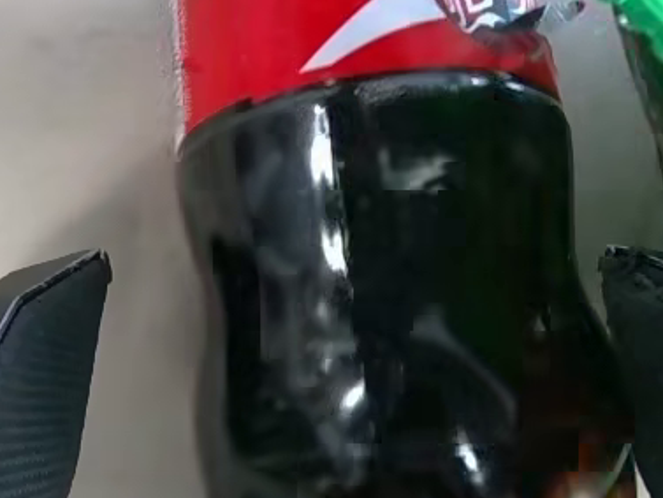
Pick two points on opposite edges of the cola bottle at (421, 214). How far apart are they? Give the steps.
Real size: about 5.0 cm
Edges: (187, 233), (572, 202)
Apparent size = sqrt((572 - 187)^2 + (233 - 202)^2) = 386 px
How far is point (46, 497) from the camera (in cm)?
7.5
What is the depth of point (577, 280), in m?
0.087
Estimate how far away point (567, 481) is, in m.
0.080
